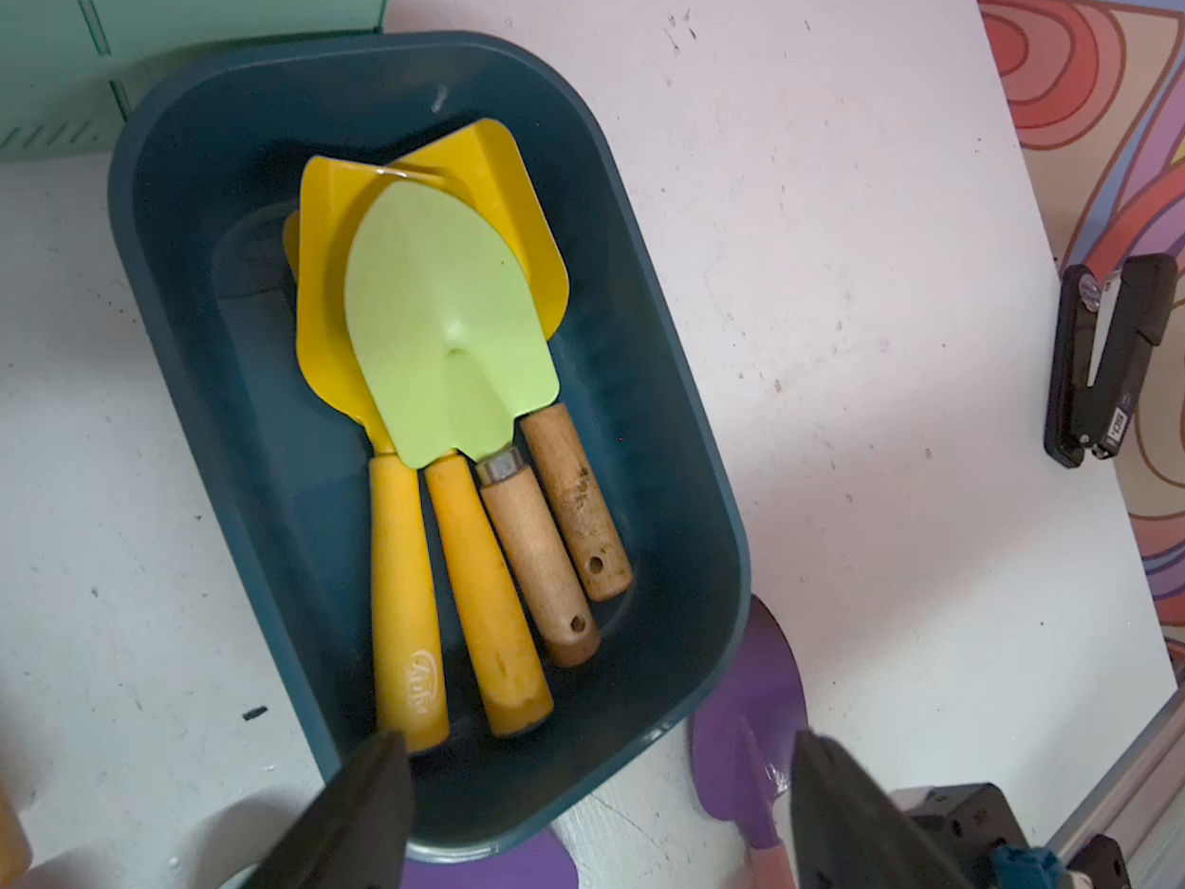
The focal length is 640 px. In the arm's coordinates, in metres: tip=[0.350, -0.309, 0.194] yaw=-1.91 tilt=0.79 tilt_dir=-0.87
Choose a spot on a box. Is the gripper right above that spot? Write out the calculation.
Box: at (696, 486)
Where the gripper would land: (402, 642)
Gap right in the picture ≈ 0.109 m
Gap up in the picture ≈ 0.053 m
Picture right, in the arm's axes = (cos(yaw), sin(yaw)) = (cos(-1.91), sin(-1.91)) = (-0.333, -0.943)
Picture up, in the arm's axes = (-sin(yaw), cos(yaw)) = (0.943, -0.333)
Move = gap right × picture right + gap up × picture up = 0.109 × (-0.333, -0.943) + 0.053 × (0.943, -0.333) = (0.014, -0.120) m
New position = tip + move = (0.350, -0.309) + (0.014, -0.120) = (0.364, -0.429) m
Distance to move = √(0.014² + (-0.120)²) = 0.121 m
Lined up (within 0.02 m)? 0.121 ≥ 0.02, so no
